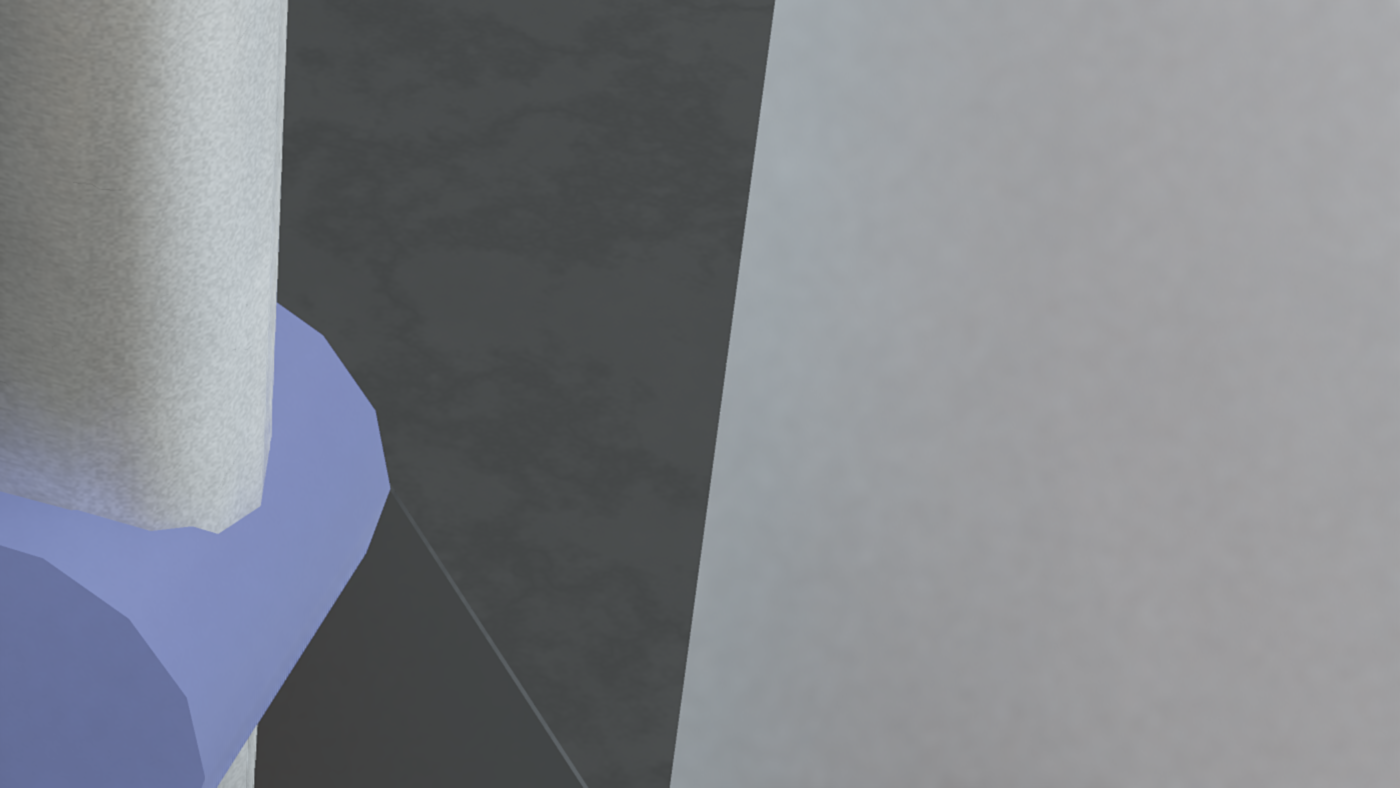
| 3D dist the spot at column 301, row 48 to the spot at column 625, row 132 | 0.192 metres |
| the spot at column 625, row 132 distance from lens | 2.733 metres |
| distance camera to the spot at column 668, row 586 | 2.438 metres |
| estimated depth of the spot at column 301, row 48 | 2.764 metres |
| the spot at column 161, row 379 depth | 0.701 metres |
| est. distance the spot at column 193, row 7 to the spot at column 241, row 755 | 0.149 metres |
